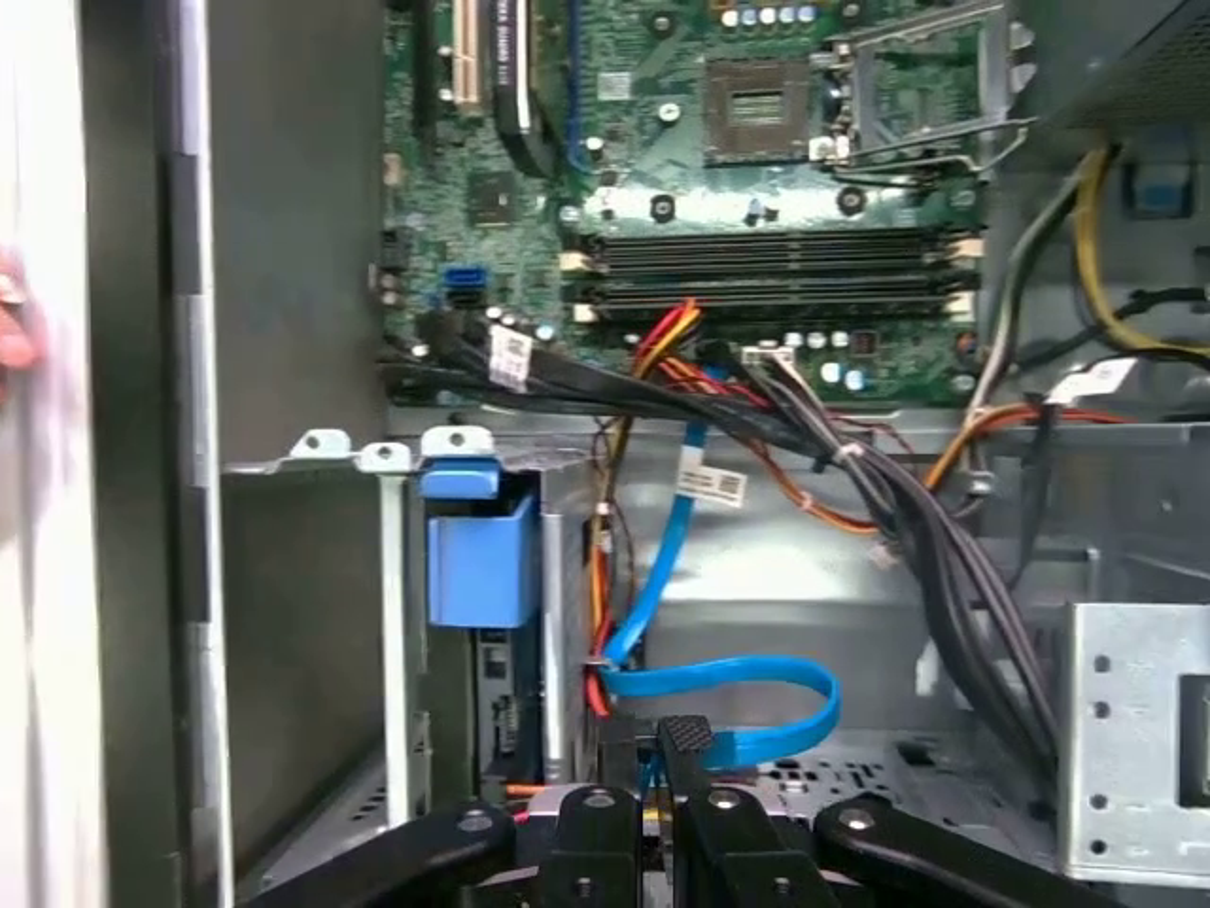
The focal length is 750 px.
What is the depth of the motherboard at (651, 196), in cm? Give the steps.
True span: about 24.2 cm
Edges: (386, 190), (982, 205)
Apparent span = sqrt((982 - 386)^2 + (205 - 190)^2) = 596 px
Distance = focal length * true span / apparent span = 750 * 24.2 / 596 = 30.5 cm
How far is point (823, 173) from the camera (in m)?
0.298
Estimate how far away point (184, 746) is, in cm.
17.2
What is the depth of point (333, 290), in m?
0.270
